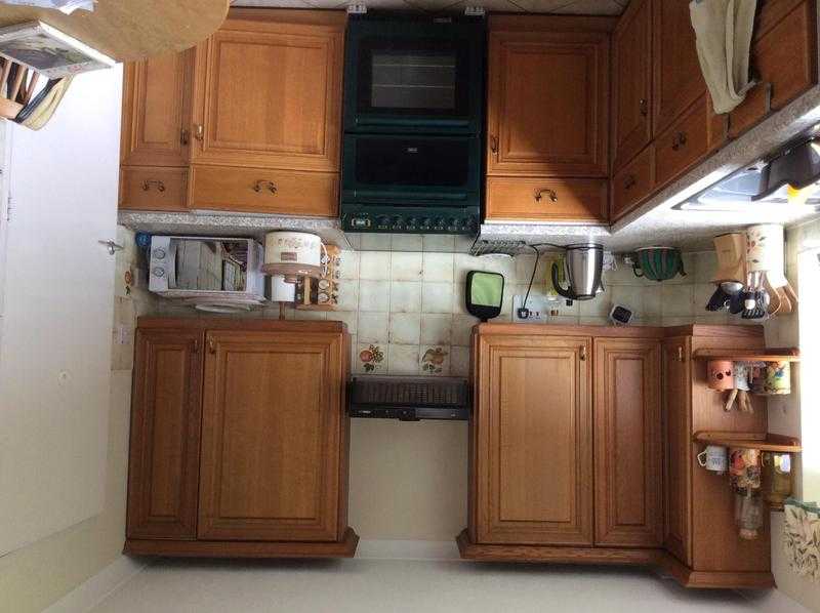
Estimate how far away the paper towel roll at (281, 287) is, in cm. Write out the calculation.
Edges: (283, 275), (283, 303)
True size ≈ 11.7 cm
Size in the image = 303 − 275 = 28 px
Focal length ≈ 620 px
Depth = focal length × true size / size in the image = 620 × 11.7 / 28 = 259.1 cm
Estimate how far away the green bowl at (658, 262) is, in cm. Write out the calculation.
Edges: (631, 264), (684, 264)
True size ≈ 22.1 cm
Size in the image = 684 − 631 = 53 px
Depth = focal length × true size / size in the image = 620 × 22.1 / 53 = 258.5 cm
